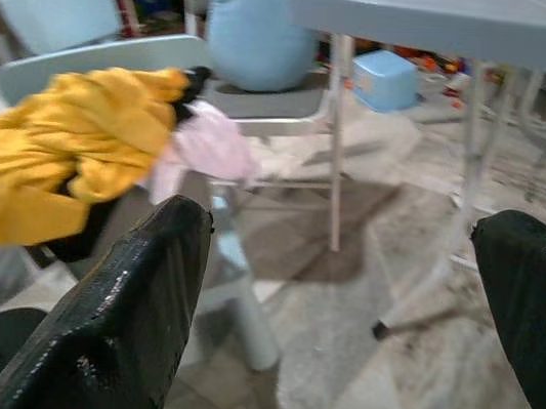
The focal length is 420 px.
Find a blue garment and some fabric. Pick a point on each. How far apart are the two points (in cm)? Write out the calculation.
Blue garment: at (262, 52), depth ~ 107.6 cm
Fabric: at (96, 131), depth ~ 52.1 cm
Offset across the image ~ 34.8 cm
Depth offset = 107.6 - 52.1 = 55.5 cm
Straight-line distance = sqrt(offset across the image**2 + depth offset**2) = sqrt(34.8**2 + 55.5**2) = 65.5 cm
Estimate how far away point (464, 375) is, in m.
0.899
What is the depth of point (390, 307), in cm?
104.9
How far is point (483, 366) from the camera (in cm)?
91.2
